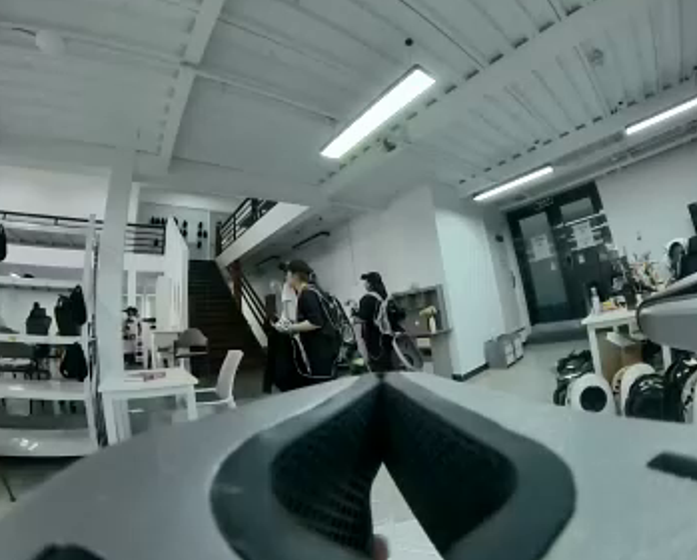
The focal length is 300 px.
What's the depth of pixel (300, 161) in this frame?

Pixel (300, 161) sits about 332.3 centimetres away.

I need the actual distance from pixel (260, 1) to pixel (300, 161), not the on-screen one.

Looks like 203.4 centimetres.

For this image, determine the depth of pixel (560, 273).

That's 491.9 centimetres.

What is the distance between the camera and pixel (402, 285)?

Somewhere near 450.6 centimetres.

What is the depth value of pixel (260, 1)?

It's about 130.3 centimetres away.

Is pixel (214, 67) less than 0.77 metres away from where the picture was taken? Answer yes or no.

no

